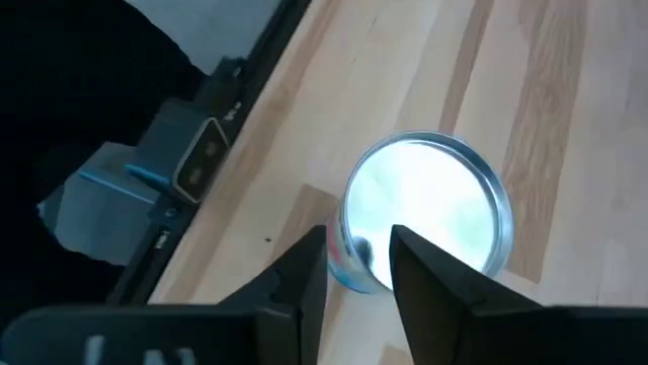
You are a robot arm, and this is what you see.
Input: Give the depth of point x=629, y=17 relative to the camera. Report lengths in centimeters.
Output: About 26.9 cm from the camera.
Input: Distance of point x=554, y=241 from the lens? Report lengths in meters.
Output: Looks like 0.211 m.
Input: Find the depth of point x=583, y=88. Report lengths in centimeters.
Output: Depth: 24.5 cm.
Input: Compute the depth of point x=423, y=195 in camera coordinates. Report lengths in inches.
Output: About 4.2 in from the camera.
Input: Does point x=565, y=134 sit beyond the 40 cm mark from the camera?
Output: no
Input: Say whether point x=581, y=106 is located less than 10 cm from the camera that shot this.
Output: no
